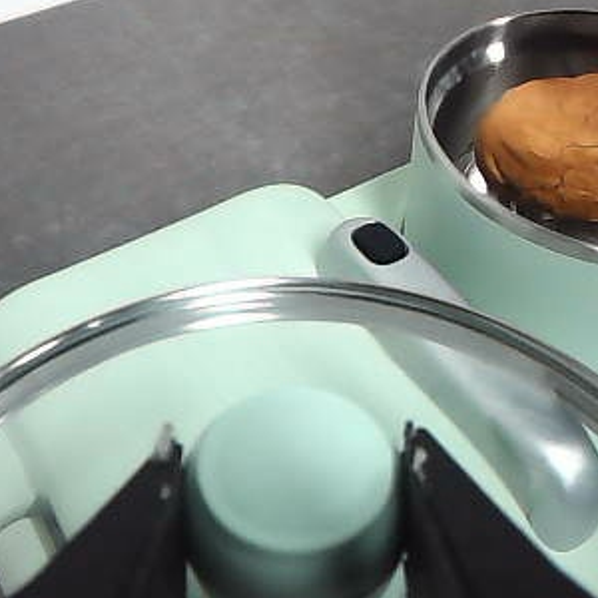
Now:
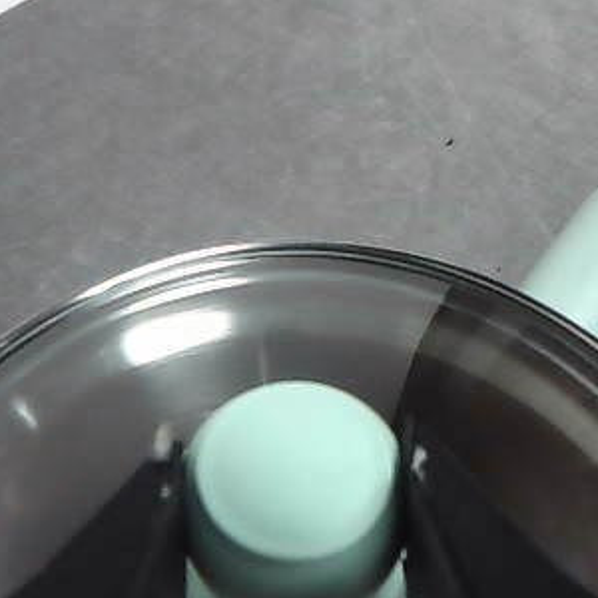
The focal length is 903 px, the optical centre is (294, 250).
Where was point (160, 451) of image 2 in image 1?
moved
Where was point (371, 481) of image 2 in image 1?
moved
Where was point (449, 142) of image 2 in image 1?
out of view
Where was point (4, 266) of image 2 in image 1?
[400, 48]
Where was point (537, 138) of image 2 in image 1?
out of view
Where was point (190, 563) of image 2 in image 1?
on the gripper
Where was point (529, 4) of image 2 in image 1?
out of view
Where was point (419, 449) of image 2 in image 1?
on the gripper
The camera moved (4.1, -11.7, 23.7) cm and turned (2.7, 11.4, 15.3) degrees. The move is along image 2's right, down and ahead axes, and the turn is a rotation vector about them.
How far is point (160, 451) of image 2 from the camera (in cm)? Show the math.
Match in image 1: it moved, so can't triangulate
Depth ≈ 18.5 cm
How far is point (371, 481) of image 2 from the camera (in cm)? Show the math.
Match in image 1: it moved, so can't triangulate
Depth ≈ 11.4 cm
